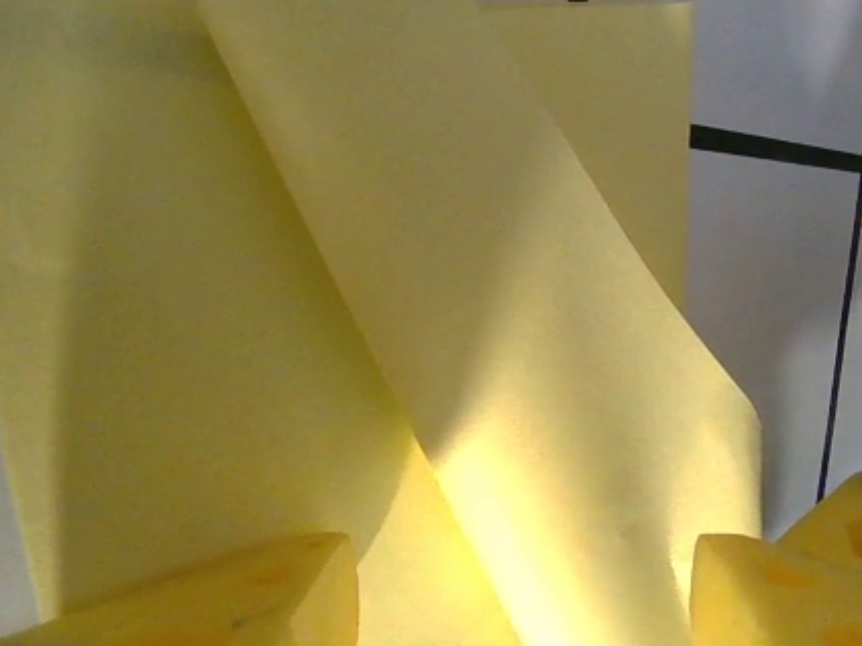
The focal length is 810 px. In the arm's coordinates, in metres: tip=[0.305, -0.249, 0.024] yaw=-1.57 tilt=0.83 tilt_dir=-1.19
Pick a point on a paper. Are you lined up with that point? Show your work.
Paper: pixel (473, 314)
Spot straight below the gripper: (430, 523)
Error right in the picture ≈ 0.002 m
Error up in the picture ≈ 0.029 m
Picture right, in the arm's axes = (cos(yaw), sin(yaw)) = (cos(-1.57), sin(-1.57)) = (0.001, -1.000)
Picture up, in the arm's axes = (-sin(yaw), cos(yaw)) = (1.000, 0.001)
Move = error right × picture right + error up × picture up = 0.002 × (0.001, -1.000) + 0.029 × (1.000, 0.001) = (0.029, -0.002) m
Goal = tip + move = (0.305, -0.249) + (0.029, -0.002) = (0.334, -0.251) m
Length of the move = √(0.029² + (-0.002)²) = 0.029 m
Lined up (within 0.02 m)? 0.029 ≥ 0.02, so no
